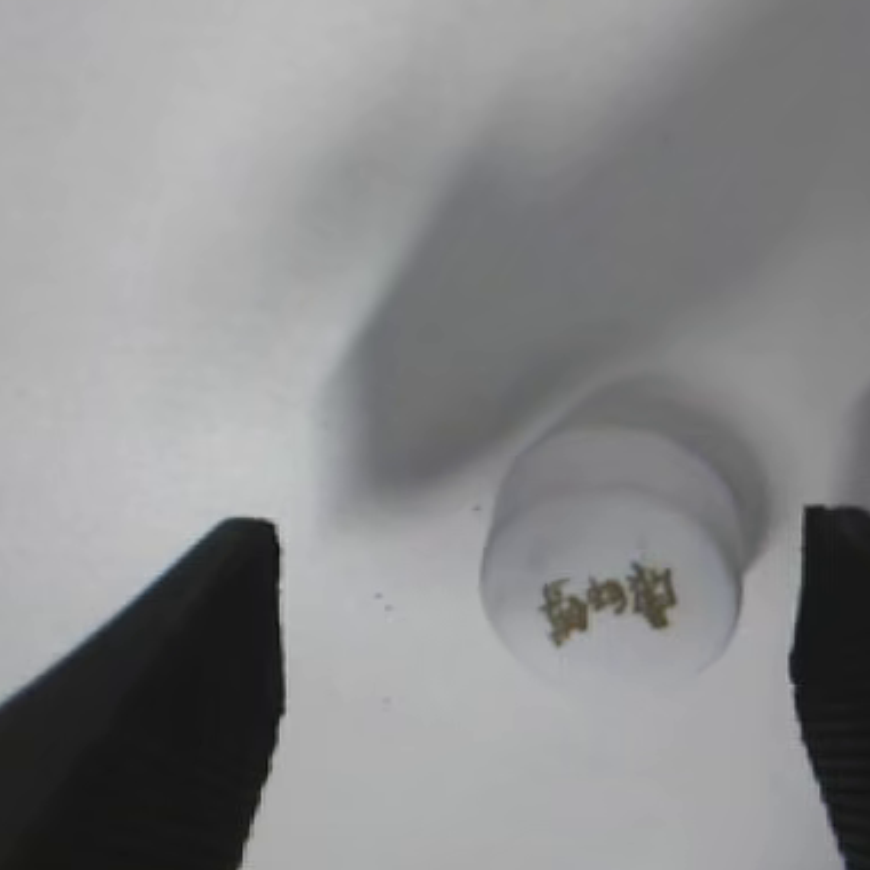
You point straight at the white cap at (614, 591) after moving 0.7 centimetres right and 0.9 centimetres up.
